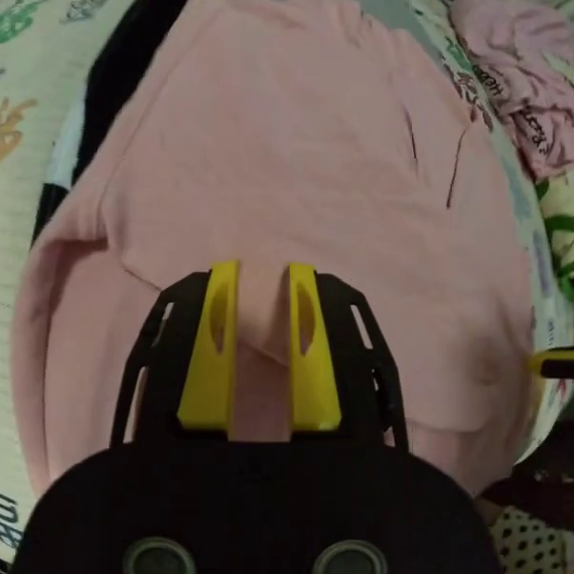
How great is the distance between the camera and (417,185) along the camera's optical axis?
31.4 centimetres

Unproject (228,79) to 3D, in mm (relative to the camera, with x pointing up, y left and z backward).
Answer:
(226, 60, -233)

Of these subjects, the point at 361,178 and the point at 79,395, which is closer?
the point at 79,395

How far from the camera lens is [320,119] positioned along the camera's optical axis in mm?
267

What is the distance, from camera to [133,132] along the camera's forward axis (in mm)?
187

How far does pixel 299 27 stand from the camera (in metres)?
0.284

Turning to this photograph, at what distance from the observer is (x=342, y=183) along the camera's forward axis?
0.268 metres

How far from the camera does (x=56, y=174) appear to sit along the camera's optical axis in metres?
0.164

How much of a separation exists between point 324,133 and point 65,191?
0.882 feet

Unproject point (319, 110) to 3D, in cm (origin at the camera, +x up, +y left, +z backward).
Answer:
(20.4, -4.3, -26.9)

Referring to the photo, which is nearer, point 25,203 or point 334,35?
point 25,203

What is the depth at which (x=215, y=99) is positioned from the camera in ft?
0.739

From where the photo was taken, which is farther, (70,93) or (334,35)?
(334,35)

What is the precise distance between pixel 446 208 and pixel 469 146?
242 mm

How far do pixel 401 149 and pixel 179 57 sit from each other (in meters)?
0.310

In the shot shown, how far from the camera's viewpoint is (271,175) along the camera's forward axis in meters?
0.239

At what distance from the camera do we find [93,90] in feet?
0.569

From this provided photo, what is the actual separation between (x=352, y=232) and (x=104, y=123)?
26.6 centimetres

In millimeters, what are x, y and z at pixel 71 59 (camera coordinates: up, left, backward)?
(247, 235, -161)

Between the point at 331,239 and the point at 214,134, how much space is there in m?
0.151

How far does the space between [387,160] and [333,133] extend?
0.254 feet
